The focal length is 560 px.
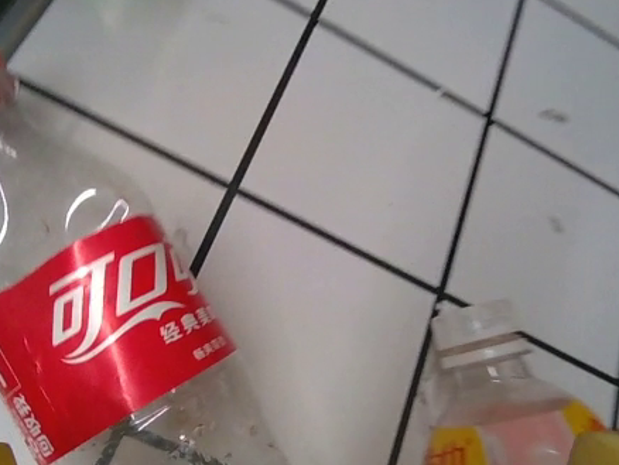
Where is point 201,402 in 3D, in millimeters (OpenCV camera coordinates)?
(-29, 45, 145)

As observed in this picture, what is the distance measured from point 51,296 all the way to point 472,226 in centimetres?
18.9

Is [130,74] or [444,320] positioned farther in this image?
[130,74]

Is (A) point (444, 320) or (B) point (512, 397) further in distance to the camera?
(A) point (444, 320)

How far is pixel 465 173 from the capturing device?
0.27 m

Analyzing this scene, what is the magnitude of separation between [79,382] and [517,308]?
195 millimetres

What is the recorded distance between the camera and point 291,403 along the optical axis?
8.11 inches

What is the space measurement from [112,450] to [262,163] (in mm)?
134

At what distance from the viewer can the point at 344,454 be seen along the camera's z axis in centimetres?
20.6

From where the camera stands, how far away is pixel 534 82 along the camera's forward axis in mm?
308

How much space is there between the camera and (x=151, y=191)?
0.21m

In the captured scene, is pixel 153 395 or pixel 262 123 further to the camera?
pixel 262 123

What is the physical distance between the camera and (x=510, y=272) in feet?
0.86

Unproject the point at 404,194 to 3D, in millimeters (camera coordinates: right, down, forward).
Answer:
(43, -17, 255)

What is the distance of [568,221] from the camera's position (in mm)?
284

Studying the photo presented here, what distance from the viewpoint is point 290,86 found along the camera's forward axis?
25.2 centimetres

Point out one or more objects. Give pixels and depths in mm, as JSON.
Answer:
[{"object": "red-labelled bottle", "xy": [110, 341], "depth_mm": 134}]
